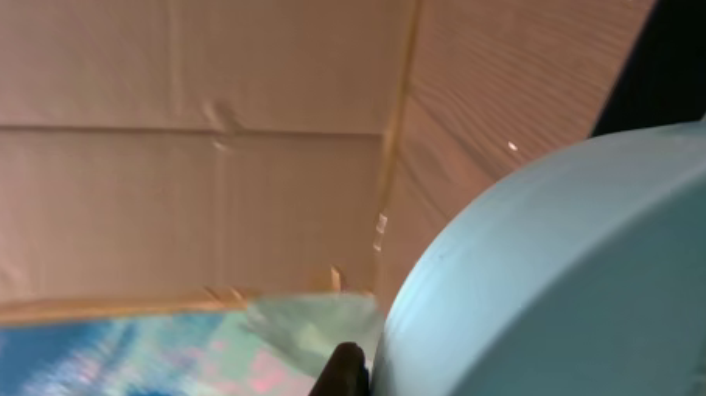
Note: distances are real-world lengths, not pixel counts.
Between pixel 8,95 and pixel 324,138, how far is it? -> 273 mm.
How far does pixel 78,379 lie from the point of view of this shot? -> 606 mm.
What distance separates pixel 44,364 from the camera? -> 583 mm.
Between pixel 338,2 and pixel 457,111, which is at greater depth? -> Pixel 338,2.
